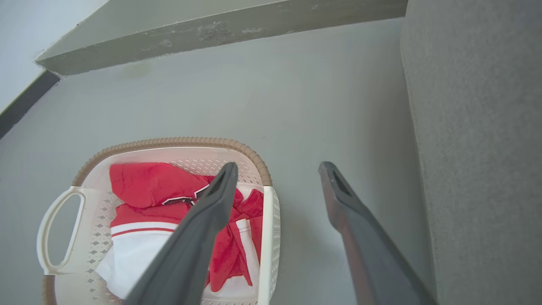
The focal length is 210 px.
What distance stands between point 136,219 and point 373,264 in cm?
30.6

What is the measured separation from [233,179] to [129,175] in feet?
0.889

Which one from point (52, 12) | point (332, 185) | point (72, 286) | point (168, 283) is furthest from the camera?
point (52, 12)

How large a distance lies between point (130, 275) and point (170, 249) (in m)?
0.285

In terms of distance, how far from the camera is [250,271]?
0.278 meters

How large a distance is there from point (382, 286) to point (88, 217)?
0.372 metres

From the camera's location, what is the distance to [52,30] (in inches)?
24.43

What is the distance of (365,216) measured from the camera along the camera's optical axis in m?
0.073

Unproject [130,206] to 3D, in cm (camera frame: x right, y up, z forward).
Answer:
(-20.1, -8.0, 29.4)

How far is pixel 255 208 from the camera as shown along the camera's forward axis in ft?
1.012

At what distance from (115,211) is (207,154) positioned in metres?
0.184

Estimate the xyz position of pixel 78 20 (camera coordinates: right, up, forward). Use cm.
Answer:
(-62.8, 42.9, 64.5)

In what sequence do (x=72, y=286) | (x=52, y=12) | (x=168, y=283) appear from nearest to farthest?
(x=168, y=283) → (x=72, y=286) → (x=52, y=12)

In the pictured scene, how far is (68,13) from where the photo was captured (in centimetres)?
61.6

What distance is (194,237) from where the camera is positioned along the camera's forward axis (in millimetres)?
68

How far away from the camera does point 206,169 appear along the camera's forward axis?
0.306 m

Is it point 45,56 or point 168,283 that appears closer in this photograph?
point 168,283

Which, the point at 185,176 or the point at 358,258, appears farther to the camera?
the point at 185,176

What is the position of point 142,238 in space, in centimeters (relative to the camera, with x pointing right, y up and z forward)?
(-16.8, -11.5, 26.9)

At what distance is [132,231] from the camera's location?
0.887 ft

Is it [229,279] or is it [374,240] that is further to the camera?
[229,279]

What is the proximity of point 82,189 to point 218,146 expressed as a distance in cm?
20.6

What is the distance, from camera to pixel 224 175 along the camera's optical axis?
0.093m
